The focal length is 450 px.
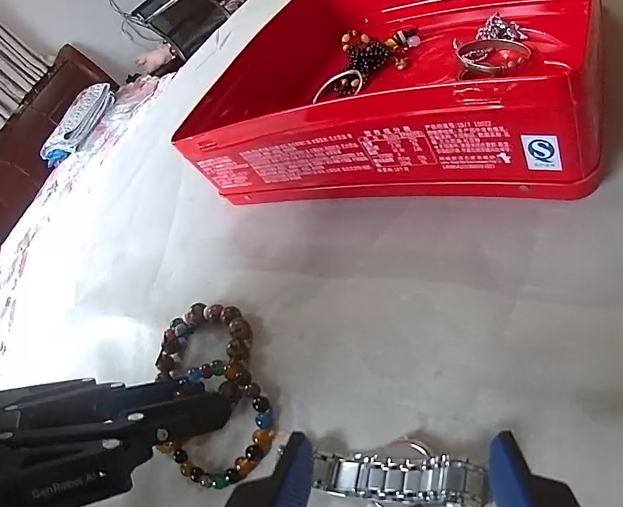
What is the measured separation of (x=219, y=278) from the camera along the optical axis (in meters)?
0.28

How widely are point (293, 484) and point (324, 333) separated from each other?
0.373 ft

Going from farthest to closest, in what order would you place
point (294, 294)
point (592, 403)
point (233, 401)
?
point (294, 294)
point (233, 401)
point (592, 403)

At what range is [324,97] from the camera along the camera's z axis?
0.34m

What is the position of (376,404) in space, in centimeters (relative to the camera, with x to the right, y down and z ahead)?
(2.6, 6.1, 17.2)

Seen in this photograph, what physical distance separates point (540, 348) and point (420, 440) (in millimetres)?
58

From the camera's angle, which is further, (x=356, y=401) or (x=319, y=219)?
(x=319, y=219)

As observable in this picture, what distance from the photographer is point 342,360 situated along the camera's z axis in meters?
0.19

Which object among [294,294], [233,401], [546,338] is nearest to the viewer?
[546,338]

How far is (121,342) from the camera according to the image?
308 millimetres

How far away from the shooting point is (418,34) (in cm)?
33.9

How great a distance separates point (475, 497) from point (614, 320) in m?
0.09

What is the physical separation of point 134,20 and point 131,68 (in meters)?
0.36

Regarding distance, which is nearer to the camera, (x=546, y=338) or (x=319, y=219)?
(x=546, y=338)

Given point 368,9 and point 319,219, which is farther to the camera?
point 368,9

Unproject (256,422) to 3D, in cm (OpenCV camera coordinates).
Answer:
(-2.8, 7.7, 19.5)

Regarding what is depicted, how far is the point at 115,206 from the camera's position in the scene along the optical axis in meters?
0.48

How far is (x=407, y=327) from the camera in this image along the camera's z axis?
18.5 centimetres

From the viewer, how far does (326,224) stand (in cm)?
25.1

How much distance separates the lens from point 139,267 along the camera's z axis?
35.3cm

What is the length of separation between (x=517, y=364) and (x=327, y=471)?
87mm

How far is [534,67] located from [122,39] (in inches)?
123.29

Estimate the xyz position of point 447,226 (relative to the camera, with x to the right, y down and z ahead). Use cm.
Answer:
(6.4, -1.4, 20.4)
